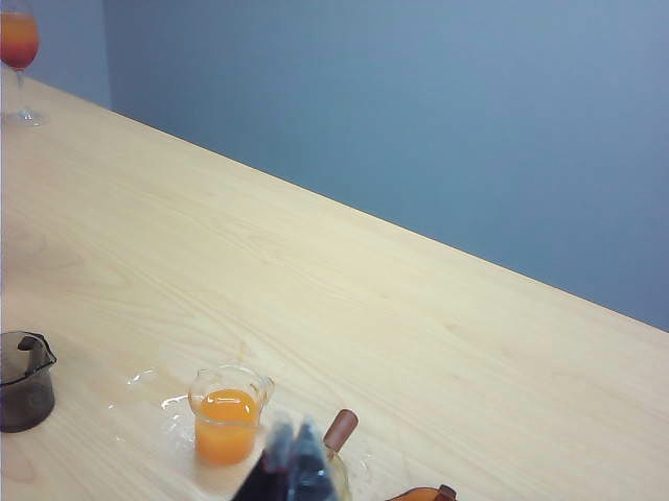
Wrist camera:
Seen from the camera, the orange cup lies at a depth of 15.1 inches.
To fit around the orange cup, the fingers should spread 2.5 inches.
